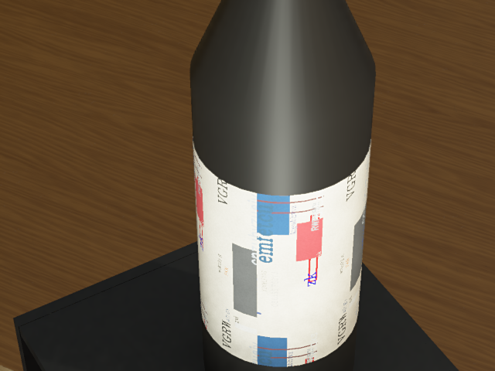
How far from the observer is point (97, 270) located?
2236mm

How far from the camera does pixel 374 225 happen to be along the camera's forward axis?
2308 millimetres

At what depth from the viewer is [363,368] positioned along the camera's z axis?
664 mm

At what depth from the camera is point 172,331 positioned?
682 mm

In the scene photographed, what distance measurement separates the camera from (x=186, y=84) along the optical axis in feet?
8.51

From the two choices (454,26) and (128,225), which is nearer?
(128,225)

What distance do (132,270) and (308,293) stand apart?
0.518 feet

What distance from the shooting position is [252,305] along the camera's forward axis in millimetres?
588

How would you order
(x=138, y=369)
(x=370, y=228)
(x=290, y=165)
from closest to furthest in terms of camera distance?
1. (x=290, y=165)
2. (x=138, y=369)
3. (x=370, y=228)

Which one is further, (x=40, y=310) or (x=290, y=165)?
(x=40, y=310)

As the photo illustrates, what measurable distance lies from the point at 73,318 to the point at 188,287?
0.206 feet

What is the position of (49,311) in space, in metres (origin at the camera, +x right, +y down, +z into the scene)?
(-0.103, 0.066, 0.692)

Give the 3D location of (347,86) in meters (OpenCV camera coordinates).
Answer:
(0.039, -0.039, 0.518)

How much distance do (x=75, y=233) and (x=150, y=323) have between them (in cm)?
163.2

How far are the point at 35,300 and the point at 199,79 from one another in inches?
67.19

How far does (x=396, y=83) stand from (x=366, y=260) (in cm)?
48.2

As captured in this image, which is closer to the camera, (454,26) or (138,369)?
(138,369)

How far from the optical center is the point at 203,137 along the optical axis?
0.54 metres

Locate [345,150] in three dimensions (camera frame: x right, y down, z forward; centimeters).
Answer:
(3.9, -1.4, 53.4)

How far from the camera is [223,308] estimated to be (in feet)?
1.97

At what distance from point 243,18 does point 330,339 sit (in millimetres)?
177

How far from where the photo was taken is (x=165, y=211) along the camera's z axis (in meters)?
2.34

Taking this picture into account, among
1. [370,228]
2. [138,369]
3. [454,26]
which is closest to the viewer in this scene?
[138,369]
